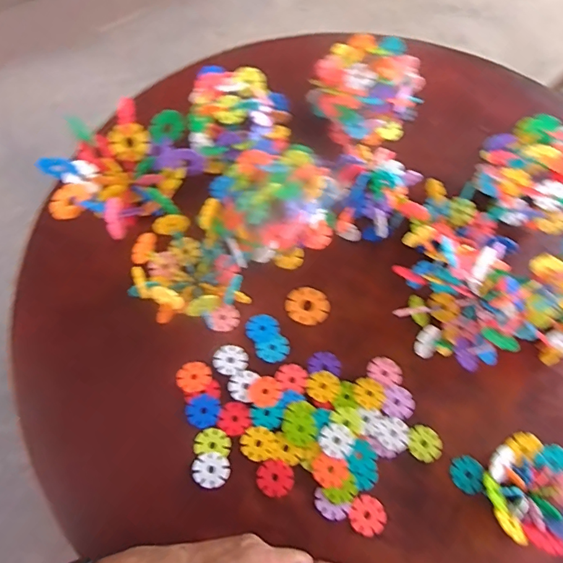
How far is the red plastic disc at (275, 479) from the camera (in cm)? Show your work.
Opposite edges: (275, 459), (275, 498)
True span: about 3.6 cm
Span in pixels = 498 - 459 = 39 px
Focal length: about 470 px
Distance = focal length * true span / span in pixels = 470 * 3.6 / 39 = 43.4 cm
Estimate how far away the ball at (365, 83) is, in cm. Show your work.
Opposite edges: (310, 82), (425, 82)
True span: about 14.5 cm
Span in pixels = 425 - 310 = 115 px
Distance = focal length * true span / span in pixels = 470 * 14.5 / 115 = 59.3 cm
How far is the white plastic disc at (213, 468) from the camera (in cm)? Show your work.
Opposite edges: (191, 469), (230, 469)
True span: about 3.7 cm
Span in pixels = 230 - 191 = 39 px
Distance = focal length * true span / span in pixels = 470 * 3.7 / 39 = 44.6 cm
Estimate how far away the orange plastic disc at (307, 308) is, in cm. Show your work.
Opposite edges: (284, 306), (330, 306)
True span: about 5.1 cm
Span in pixels = 330 - 284 = 46 px
Distance = focal length * true span / span in pixels = 470 * 5.1 / 46 = 52.1 cm
